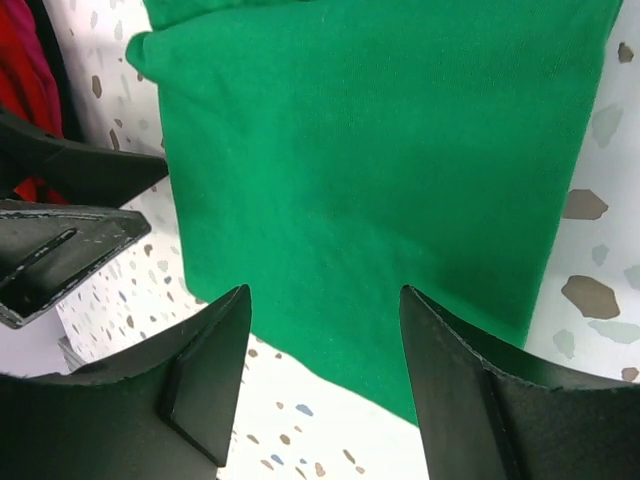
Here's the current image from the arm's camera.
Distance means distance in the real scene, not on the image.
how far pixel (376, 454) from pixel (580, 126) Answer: 24.9 cm
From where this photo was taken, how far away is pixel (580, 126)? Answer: 10.8 cm
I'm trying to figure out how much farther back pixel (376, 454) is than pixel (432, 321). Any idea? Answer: 17.1 cm
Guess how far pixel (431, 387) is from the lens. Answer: 10.4 cm
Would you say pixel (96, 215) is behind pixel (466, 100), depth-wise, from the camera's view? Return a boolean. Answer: true
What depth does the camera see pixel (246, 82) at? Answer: 17.6 cm
